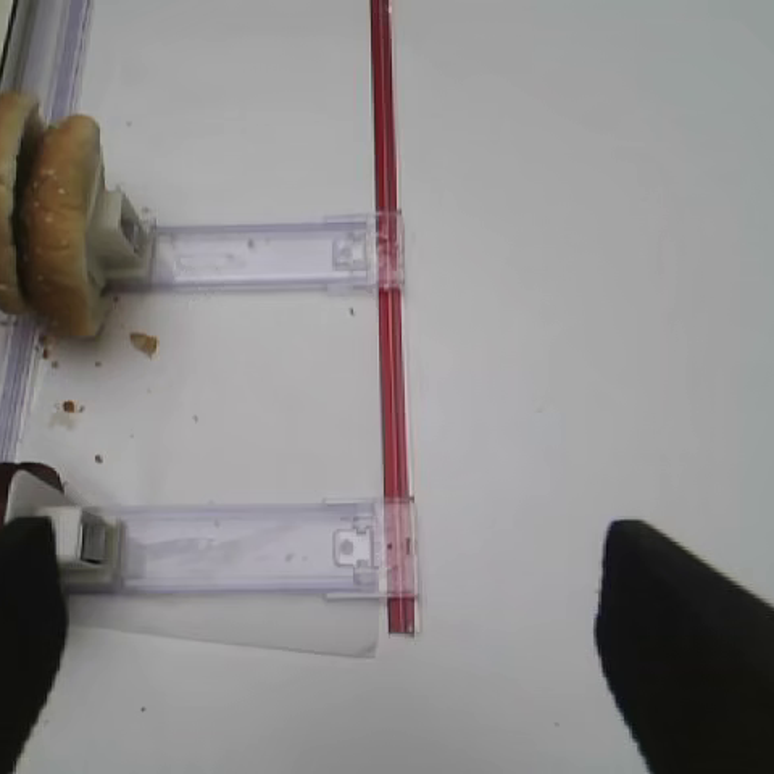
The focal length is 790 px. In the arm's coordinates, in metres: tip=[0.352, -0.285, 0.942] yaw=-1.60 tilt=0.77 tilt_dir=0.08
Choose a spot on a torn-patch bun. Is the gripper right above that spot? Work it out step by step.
Torn-patch bun: pixel (13, 124)
Going straight down, the gripper lands at: (376, 644)
Gap right in the picture ≈ -0.125 m
Gap up in the picture ≈ 0.174 m
Picture right, in the arm's axes = (cos(yaw), sin(yaw)) = (cos(-1.60), sin(-1.60)) = (-0.029, -1.000)
Picture up, in the arm's axes = (-sin(yaw), cos(yaw)) = (1.000, -0.029)
Move = gap right × picture right + gap up × picture up = -0.125 × (-0.029, -1.000) + 0.174 × (1.000, -0.029) = (0.178, 0.120) m
Target = tip + move = (0.352, -0.285) + (0.178, 0.120) = (0.530, -0.165) m
Length of the move = √(0.178² + 0.120²) = 0.215 m
Lined up (within 0.02 m)? 0.215 ≥ 0.02, so no
